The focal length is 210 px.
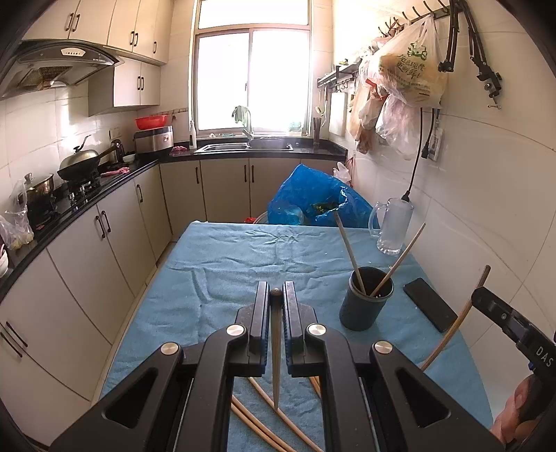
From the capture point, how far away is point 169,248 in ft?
5.645

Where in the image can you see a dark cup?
[366,306]

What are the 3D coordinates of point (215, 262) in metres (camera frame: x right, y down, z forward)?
(-0.148, 0.074, 0.511)

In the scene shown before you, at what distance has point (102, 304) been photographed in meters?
0.803

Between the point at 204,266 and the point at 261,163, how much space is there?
3.734 ft

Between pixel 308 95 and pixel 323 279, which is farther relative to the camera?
pixel 308 95

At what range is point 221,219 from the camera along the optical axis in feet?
5.569

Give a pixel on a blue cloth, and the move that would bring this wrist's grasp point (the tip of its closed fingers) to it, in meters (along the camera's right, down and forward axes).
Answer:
[243, 264], offset (-0.078, 0.044, 0.382)

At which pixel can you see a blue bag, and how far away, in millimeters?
[313,202], 928 millimeters

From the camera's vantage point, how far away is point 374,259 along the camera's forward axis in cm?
54.3

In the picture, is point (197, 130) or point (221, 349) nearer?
point (221, 349)

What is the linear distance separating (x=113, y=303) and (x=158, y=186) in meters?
0.949

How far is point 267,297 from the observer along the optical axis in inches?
4.09

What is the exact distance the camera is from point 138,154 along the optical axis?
1379mm

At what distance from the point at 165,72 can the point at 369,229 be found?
2.238m

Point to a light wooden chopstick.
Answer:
(276, 348)

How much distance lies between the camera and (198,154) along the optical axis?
142.8cm

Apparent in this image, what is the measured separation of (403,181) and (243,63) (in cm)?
183.3

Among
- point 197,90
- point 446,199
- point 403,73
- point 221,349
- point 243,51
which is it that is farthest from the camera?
point 197,90

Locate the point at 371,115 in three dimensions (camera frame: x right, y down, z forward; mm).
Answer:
(455, -554, 829)

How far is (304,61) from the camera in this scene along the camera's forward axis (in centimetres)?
155.0
